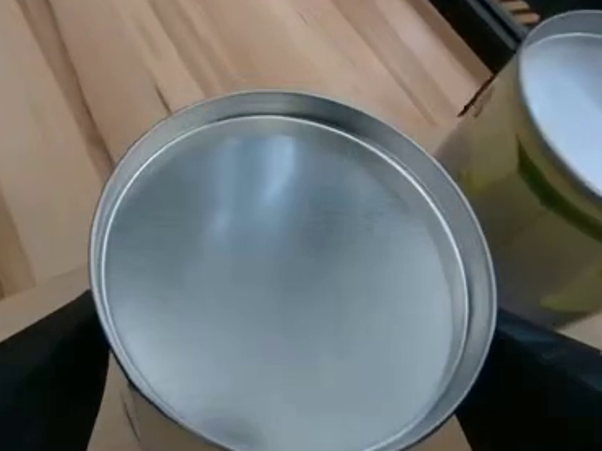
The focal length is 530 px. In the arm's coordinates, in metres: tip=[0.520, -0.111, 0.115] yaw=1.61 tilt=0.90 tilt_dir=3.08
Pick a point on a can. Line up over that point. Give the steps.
Can: at (289, 300)
Where the gripper would land: (276, 306)
Gap right in the image ≈ -0.002 m
Gap up in the image ≈ -0.007 m
Image right, in the arm's axes = (cos(yaw), sin(yaw)) = (cos(1.61), sin(1.61)) = (-0.039, 0.999)
Image up, in the arm's axes = (-sin(yaw), cos(yaw)) = (-0.999, -0.039)
Move = gap right · image right + gap up · image up = -0.002 · (-0.039, 0.999) + (-0.007) · (-0.999, -0.039) = (0.007, -0.002) m
New position = tip + move = (0.520, -0.111) + (0.007, -0.002) = (0.527, -0.113) m
Distance to move = √(0.007² + (-0.002)²) = 0.007 m
Lined up before the move (within 0.02 m)? 0.007 < 0.02, so yes
